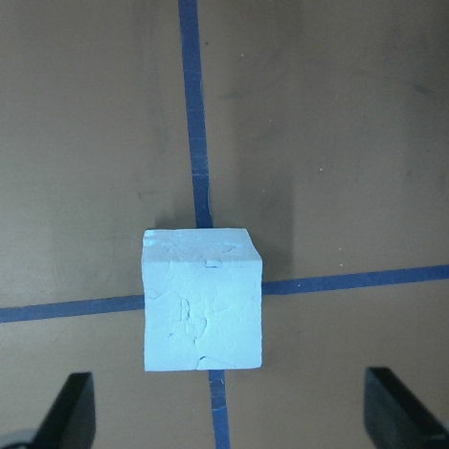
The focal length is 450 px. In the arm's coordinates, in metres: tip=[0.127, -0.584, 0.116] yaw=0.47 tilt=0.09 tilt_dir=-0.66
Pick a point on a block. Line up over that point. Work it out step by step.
Block: pixel (201, 272)
Going straight down, the gripper lands at: (212, 311)
Offset right in the picture ~ -0.005 m
Offset up in the picture ~ 0.021 m
Picture right, in the arm's axes = (cos(yaw), sin(yaw)) = (cos(0.47), sin(0.47)) = (0.892, 0.453)
Picture up, in the arm's axes = (-sin(yaw), cos(yaw)) = (-0.453, 0.892)
Move = offset right * picture right + offset up * picture up = -0.005 * (0.892, 0.453) + 0.021 * (-0.453, 0.892) = (-0.014, 0.016) m
New position = tip + move = (0.127, -0.584) + (-0.014, 0.016) = (0.113, -0.568) m
Distance to move = sqrt((-0.014)**2 + 0.016**2) = 0.021 m
Lined up before moving (within 0.02 m)? 0.021 >= 0.02, so no
